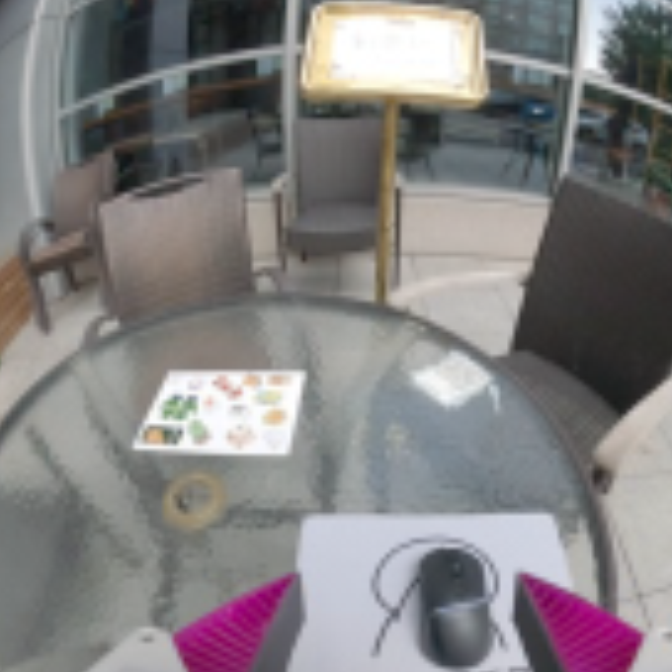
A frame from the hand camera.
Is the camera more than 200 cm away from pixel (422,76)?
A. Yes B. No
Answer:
B
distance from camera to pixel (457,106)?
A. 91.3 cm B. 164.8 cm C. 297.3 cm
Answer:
A
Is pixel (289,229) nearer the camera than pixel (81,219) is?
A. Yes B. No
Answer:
A
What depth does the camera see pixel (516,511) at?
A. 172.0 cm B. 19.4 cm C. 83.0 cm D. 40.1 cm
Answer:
D
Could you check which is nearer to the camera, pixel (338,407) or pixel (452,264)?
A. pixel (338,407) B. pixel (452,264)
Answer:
A
